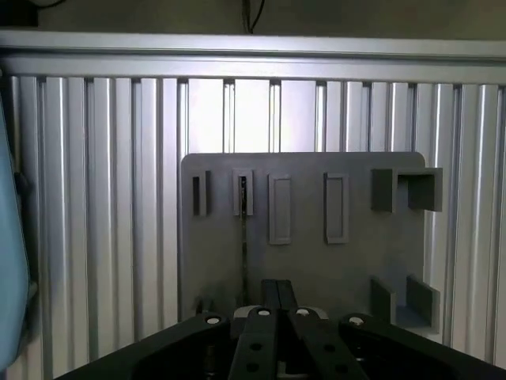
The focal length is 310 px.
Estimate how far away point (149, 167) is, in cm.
26.7
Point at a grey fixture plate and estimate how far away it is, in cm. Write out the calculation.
Location: (317, 235)
Endpoints: (182, 236), (423, 233)
Size in the image = √((423 - 182)² + (236 - 233)²) = 241 px
Physical size ≈ 20.8 cm
Depth = focal length · physical size / size in the image = 310 · 20.8 / 241 = 26.8 cm
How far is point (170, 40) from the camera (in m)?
0.26
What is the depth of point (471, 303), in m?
0.28
